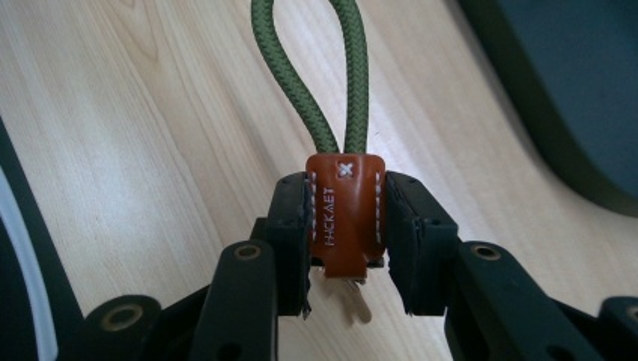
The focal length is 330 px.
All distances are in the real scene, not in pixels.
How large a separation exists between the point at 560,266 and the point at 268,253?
0.19 metres

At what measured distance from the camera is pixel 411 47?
7.83 inches

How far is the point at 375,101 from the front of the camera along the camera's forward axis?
0.20 metres

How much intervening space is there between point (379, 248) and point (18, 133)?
22.9 cm

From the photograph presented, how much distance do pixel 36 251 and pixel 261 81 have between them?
0.16 m

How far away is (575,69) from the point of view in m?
0.20

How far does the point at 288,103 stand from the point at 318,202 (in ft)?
0.38

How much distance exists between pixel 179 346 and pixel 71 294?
174mm

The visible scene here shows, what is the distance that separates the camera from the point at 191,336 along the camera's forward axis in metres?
0.06

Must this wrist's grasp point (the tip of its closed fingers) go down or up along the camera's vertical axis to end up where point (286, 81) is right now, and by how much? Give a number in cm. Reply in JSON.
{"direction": "up", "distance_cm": 3.6}

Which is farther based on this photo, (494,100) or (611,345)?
(494,100)

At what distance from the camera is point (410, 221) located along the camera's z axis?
0.254ft

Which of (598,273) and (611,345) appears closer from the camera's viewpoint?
(611,345)

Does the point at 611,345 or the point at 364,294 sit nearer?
the point at 611,345

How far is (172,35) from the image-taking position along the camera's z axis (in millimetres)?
202

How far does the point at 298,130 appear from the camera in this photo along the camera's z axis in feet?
0.64

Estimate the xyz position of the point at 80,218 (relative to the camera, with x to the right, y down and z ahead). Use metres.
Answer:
(-0.140, 0.023, 0.191)

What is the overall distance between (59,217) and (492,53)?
27.3cm

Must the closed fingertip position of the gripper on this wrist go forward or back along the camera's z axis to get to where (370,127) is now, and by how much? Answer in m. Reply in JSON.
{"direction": "forward", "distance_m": 0.082}

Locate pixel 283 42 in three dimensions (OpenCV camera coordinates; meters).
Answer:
(-0.021, -0.084, 0.200)

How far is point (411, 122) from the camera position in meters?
0.19

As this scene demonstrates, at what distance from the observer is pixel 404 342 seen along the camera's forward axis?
18.2 centimetres

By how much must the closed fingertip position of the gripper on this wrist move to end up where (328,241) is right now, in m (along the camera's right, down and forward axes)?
(-0.006, 0.011, -0.017)

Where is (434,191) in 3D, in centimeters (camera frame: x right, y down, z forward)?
(6.7, 0.7, 19.0)

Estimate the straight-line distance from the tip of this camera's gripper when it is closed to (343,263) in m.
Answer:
0.03
